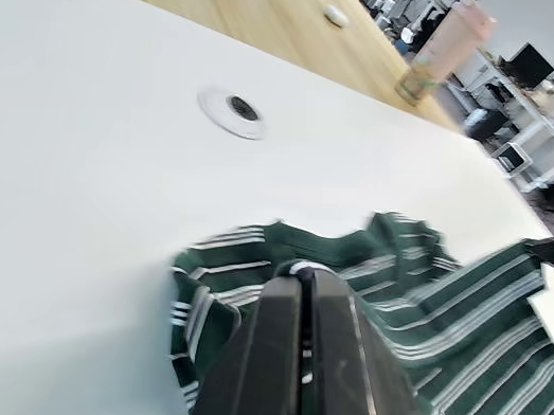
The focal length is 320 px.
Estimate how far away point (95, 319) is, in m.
0.14
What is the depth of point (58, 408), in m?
0.12
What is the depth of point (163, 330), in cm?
15.4
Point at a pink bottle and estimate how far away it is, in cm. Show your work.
Pixel: (438, 50)
Edge pixels: (429, 40), (456, 67)
Apparent size = √((456 - 429)² + (67 - 40)²) = 38 px
True size ≈ 7.2 cm
Distance = focal length × true size / apparent size = 320 × 7.2 / 38 = 60.6 cm
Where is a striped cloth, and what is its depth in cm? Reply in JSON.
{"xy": [460, 330], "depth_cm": 25.1}
